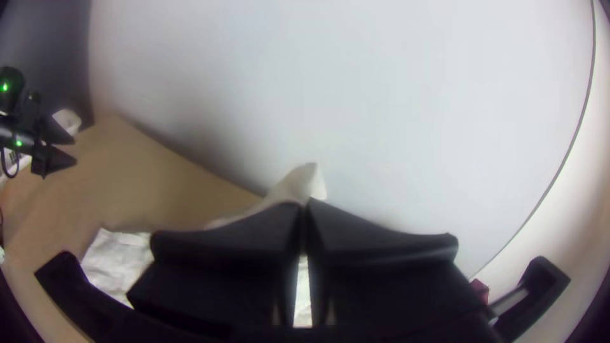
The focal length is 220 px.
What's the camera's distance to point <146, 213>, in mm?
Roughly 349 mm
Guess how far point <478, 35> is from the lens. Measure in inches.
Roughly 11.7 in
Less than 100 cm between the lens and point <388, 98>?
Yes
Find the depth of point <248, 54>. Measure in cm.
Roughly 47.6 cm
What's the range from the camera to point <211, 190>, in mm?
Roughly 468 mm
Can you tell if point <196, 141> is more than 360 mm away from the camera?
Yes
